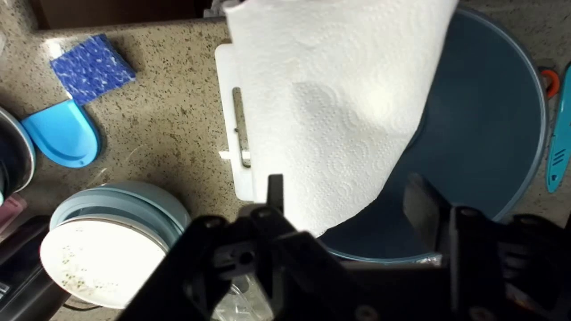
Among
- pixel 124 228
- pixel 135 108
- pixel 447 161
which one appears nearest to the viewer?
pixel 124 228

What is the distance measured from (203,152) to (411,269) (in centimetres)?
45.7

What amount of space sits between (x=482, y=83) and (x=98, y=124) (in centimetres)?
53.1

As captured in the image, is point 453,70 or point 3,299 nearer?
point 453,70

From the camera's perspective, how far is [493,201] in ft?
1.23

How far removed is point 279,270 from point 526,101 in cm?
33.9

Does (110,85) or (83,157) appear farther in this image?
(83,157)

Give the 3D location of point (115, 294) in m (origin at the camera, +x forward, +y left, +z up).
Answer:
(0.491, 0.257, -0.199)

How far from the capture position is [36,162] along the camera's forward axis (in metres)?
0.56

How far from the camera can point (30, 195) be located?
1.935 ft

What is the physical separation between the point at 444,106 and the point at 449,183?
101 millimetres

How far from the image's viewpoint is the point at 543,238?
4.26 inches

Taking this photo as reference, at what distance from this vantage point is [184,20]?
44.1 cm

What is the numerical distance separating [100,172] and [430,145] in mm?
526

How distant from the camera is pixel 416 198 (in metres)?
0.16

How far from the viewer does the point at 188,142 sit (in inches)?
20.16

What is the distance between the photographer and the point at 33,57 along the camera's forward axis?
0.47 m

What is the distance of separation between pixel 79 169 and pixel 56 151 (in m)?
0.04

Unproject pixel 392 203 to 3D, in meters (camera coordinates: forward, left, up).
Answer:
(0.461, -0.148, -0.059)

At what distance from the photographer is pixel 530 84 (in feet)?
1.01

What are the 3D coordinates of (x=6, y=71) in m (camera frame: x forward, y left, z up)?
(0.488, 0.419, 0.135)

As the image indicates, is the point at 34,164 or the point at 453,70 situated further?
the point at 34,164

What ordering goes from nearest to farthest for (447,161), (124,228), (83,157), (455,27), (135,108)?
(455,27), (124,228), (447,161), (135,108), (83,157)
